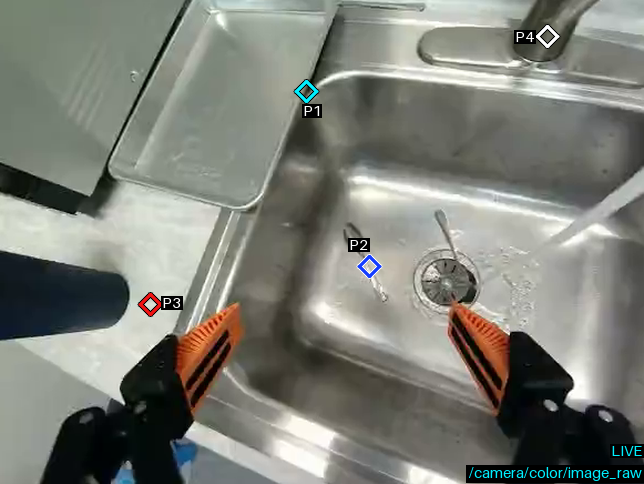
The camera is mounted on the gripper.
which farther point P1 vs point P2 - point P2
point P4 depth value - 25.0 centimeters
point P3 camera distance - 35.2 centimeters
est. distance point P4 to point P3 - 53.8 centimeters
